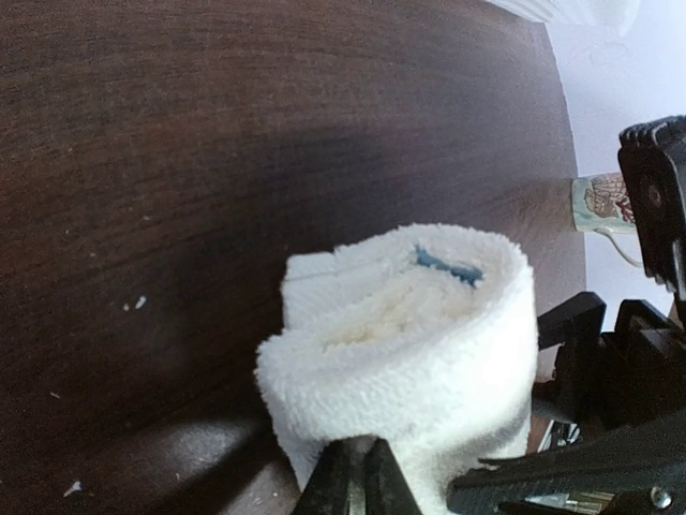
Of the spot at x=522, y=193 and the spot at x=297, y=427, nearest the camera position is the spot at x=297, y=427.
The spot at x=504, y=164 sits 22.0 cm from the camera.
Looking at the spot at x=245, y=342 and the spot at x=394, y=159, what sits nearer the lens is the spot at x=245, y=342.
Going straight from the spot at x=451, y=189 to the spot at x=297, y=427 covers 13.2 cm.
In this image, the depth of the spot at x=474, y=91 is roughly 19.1 cm.
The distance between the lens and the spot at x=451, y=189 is 16.6 cm.
